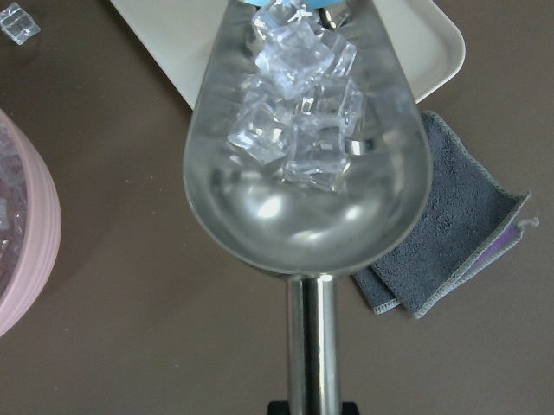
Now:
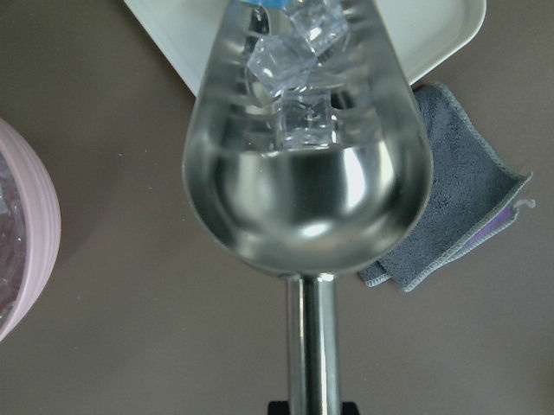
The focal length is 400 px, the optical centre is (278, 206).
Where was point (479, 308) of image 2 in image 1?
[498, 337]
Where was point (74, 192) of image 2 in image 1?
[77, 217]
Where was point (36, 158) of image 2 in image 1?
[46, 168]
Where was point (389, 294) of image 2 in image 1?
[399, 323]
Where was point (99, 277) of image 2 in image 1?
[93, 306]
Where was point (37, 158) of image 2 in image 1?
[47, 168]
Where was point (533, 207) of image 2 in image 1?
[537, 226]
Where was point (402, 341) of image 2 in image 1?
[419, 376]
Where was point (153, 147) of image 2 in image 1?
[160, 173]
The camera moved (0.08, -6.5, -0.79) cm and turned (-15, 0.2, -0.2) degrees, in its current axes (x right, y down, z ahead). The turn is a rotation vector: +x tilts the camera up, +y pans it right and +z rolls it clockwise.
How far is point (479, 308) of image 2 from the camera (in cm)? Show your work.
Same point in image 1: (498, 337)
Lens distortion: small
With the camera's turn undone = (498, 337) rotated by (15, -0.2, 0.2) degrees = (485, 228)
Shift in y = 228 − 308 = -80 px
Pixels from centre = 228 − 206 = 22 px
Depth = (focal length × move down − pixels from centre × move ahead) ÷ shift = (400 × (-6.5) − 22 × (-0.79)) ÷ (-80) = (-2600 − (-17.38)) ÷ (-80) = -2582.62 ÷ (-80) = 32.3 cm
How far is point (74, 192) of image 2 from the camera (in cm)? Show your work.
Same point in image 1: (77, 217)
Lens distortion: small
With the camera's turn undone = (77, 217) rotated by (15, -0.2, 0.2) degrees = (70, 110)
Shift in y = 110 − 192 = -82 px
Pixels from centre = 110 − 206 = -96 px
Depth = (focal length × move down − pixels from centre × move ahead) ÷ shift = (400 × (-6.5) − (-96) × (-0.79)) ÷ (-82) = (-2600 − 75.84) ÷ (-82) = -2675.84 ÷ (-82) = 32.6 cm
